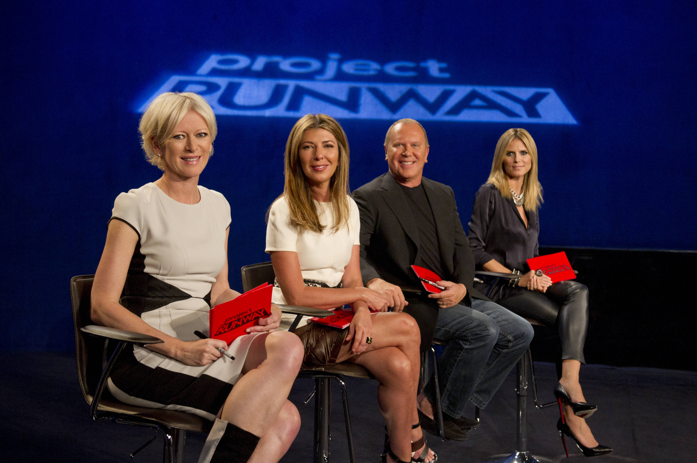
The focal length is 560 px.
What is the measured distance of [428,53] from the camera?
421cm

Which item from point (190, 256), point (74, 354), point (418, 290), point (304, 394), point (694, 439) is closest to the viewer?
point (190, 256)

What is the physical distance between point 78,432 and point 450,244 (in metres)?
2.00

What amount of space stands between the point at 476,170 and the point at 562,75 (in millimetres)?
940

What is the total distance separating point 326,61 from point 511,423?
2.84 meters

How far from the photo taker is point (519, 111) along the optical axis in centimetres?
418

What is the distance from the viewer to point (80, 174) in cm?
424

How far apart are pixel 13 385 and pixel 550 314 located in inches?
122

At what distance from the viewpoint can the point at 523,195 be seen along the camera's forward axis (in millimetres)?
2984

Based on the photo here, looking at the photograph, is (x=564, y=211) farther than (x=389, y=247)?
Yes

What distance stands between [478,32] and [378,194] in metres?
2.32

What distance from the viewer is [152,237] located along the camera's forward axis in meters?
1.62

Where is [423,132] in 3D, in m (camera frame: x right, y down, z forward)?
(0.35, -0.46, 2.58)

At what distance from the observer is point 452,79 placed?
4.21 m

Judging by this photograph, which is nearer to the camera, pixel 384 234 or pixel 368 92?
pixel 384 234

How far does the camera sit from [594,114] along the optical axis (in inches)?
163

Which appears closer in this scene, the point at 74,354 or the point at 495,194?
the point at 495,194

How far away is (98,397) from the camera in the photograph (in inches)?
57.5

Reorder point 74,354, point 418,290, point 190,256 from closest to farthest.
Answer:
point 190,256 < point 418,290 < point 74,354

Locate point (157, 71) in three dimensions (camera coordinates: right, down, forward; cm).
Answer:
(-146, -123, 425)

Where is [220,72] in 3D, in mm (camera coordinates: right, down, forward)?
(-976, -1214, 4242)

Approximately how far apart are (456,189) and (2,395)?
3.25m

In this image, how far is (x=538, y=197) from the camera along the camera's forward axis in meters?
4.07
